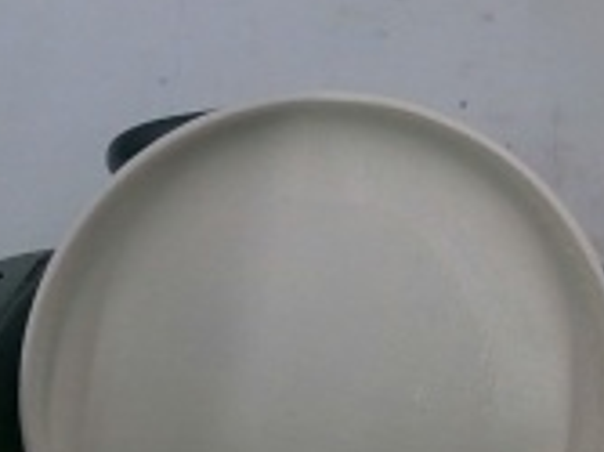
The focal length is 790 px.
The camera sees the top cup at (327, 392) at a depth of 68 millimetres.
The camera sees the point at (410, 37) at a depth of 287 millimetres.
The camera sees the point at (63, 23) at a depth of 274 millimetres.
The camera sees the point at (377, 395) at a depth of 68 millimetres.
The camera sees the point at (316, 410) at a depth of 68 millimetres.
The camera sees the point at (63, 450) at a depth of 67 millimetres.
